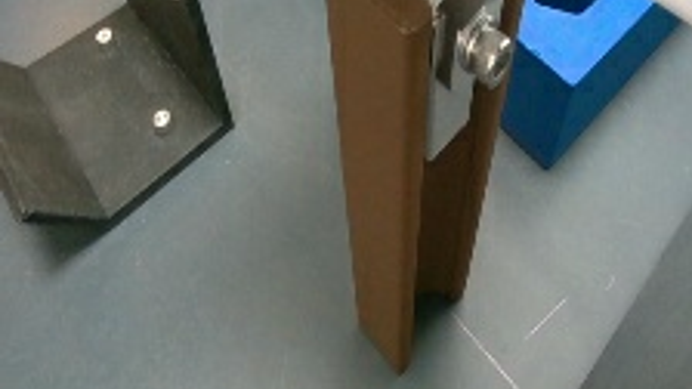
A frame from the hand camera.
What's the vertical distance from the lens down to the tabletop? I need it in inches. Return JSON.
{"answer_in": 8.4}
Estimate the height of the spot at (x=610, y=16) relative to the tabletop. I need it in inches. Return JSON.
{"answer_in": 2.0}
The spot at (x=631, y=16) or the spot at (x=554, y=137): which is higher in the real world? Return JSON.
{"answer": "spot at (x=631, y=16)"}
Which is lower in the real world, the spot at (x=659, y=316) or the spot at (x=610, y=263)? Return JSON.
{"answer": "spot at (x=610, y=263)"}
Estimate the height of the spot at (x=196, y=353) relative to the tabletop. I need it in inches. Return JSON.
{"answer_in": 0.0}
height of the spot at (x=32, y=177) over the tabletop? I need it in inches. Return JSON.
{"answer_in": 1.1}
